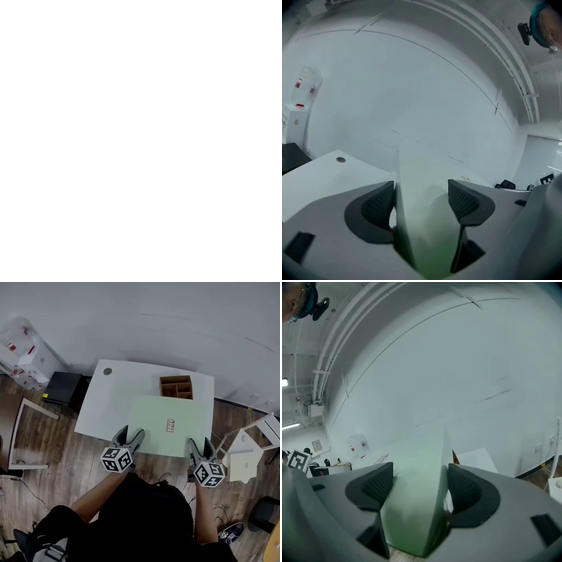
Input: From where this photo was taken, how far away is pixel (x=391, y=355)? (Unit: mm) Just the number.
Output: 833
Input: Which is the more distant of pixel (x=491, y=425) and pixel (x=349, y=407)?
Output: pixel (x=349, y=407)
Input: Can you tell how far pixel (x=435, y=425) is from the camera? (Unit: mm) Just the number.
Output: 834
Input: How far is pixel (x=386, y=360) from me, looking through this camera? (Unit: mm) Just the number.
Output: 869
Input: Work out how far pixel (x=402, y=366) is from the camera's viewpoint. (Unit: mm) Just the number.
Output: 815
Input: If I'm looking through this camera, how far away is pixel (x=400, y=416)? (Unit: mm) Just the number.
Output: 968
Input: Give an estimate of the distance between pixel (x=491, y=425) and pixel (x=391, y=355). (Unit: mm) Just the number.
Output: 1316
